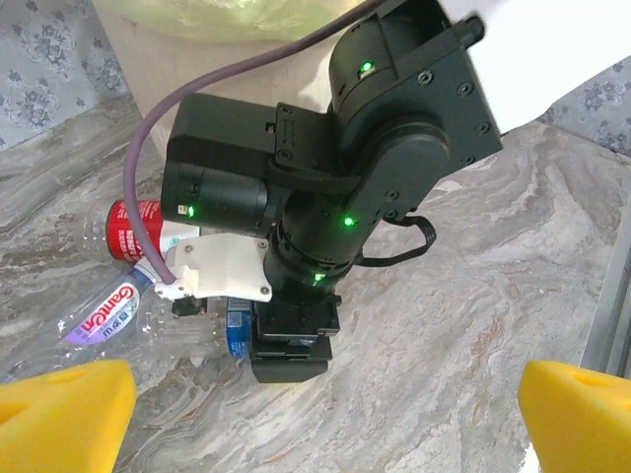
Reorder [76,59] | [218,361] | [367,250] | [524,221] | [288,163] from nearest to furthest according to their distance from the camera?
[288,163], [218,361], [367,250], [524,221], [76,59]

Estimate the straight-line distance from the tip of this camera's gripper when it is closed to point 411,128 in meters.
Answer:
0.104

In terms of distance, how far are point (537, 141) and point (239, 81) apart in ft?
1.585

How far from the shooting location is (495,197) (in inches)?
19.56

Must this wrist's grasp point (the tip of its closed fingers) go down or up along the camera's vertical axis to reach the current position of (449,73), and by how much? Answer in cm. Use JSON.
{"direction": "up", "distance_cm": 9.6}

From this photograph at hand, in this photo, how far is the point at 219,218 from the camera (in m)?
0.204

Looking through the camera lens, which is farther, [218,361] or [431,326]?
[431,326]

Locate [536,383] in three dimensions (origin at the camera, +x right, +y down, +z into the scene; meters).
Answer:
(0.049, 0.033, 0.086)

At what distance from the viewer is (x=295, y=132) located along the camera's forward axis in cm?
19.4

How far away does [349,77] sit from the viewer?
0.553 ft

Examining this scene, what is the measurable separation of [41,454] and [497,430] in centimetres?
34.8

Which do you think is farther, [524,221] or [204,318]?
[524,221]

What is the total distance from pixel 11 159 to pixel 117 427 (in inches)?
22.14

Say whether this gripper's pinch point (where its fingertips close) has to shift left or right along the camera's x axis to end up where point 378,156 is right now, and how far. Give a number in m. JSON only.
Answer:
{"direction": "right", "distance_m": 0.022}

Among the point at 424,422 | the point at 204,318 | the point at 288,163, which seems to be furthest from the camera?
the point at 204,318

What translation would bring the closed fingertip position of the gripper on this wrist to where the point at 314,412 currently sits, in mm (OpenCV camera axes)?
(-7, 113, 232)

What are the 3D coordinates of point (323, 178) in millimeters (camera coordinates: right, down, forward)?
(2, -28, 184)

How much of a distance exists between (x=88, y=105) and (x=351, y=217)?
551 mm

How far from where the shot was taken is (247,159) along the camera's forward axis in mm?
186

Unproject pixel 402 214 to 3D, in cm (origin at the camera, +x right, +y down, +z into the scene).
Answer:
(4.0, -1.1, 18.8)

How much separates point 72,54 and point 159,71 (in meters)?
0.331

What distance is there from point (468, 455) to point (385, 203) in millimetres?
249

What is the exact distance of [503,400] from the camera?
339 mm

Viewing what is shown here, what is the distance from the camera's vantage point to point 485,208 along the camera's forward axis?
0.483 m

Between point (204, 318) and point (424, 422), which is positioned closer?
point (424, 422)

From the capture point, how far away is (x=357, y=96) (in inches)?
6.22

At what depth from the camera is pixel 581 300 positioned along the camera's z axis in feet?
1.335
